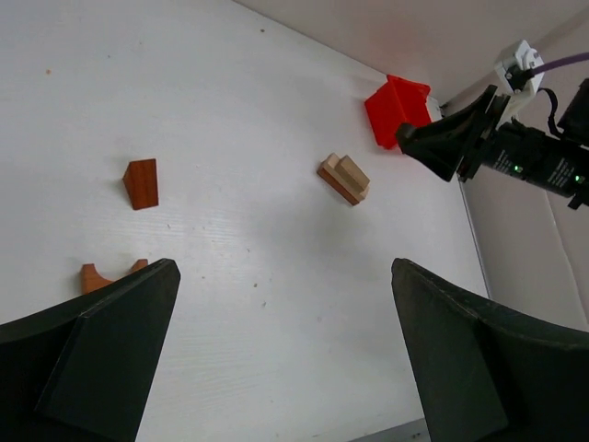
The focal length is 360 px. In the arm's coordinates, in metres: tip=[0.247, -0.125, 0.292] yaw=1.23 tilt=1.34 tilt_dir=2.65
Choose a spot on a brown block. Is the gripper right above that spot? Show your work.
Brown block: pixel (140, 179)
Where the gripper would land: (143, 336)
Gap right in the image ~ -0.034 m
Gap up in the image ~ 0.161 m
Image right, in the arm's axes = (cos(yaw), sin(yaw)) = (cos(1.23), sin(1.23)) = (0.334, 0.942)
Image up, in the arm's axes = (-sin(yaw), cos(yaw)) = (-0.942, 0.334)
Move = gap right * image right + gap up * image up = -0.034 * (0.334, 0.942) + 0.161 * (-0.942, 0.334) = (-0.163, 0.022) m
Goal = tip + move = (0.247, -0.125) + (-0.163, 0.022) = (0.084, -0.103) m
Distance to move = sqrt((-0.163)**2 + 0.022**2) = 0.164 m
Lined up (within 0.02 m)? 0.164 >= 0.02, so no
